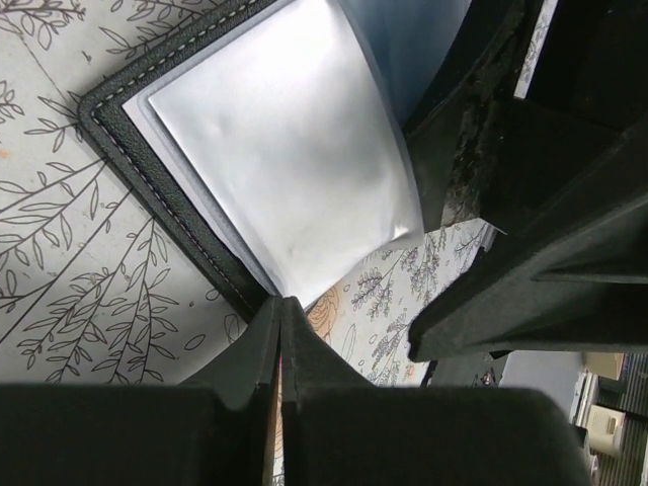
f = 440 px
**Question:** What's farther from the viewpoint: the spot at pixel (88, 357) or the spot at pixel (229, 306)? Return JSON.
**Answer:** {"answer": "spot at pixel (229, 306)"}

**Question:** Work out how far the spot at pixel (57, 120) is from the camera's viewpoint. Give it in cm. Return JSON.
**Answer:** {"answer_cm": 9.3}

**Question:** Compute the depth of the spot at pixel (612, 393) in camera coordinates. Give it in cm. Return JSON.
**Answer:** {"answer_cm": 360.1}

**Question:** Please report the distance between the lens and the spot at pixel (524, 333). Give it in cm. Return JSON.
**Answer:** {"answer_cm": 12.5}

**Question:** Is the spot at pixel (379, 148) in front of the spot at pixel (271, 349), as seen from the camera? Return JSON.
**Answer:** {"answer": false}

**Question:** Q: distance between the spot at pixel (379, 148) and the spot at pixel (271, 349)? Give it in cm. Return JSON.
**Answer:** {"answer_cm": 8.8}

